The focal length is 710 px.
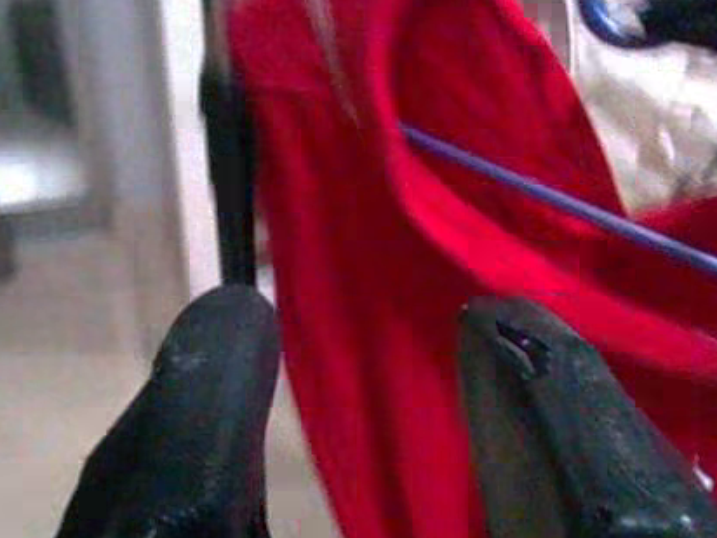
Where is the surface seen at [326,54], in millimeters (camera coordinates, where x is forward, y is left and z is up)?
(344, 15, 103)

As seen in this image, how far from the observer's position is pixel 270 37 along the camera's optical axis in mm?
364

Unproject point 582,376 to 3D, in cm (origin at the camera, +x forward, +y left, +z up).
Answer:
(7.3, -2.2, -1.1)

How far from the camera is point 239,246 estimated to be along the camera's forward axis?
449 millimetres

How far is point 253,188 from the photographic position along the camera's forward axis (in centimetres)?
42.2

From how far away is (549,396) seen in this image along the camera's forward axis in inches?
2.88

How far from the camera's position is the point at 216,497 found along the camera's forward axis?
0.061m

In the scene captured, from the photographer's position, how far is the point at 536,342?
0.074 m

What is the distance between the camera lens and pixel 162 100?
1024mm

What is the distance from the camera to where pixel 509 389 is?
71 millimetres

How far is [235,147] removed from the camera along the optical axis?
0.400 metres

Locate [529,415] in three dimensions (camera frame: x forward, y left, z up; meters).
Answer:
(0.075, -0.018, -0.015)
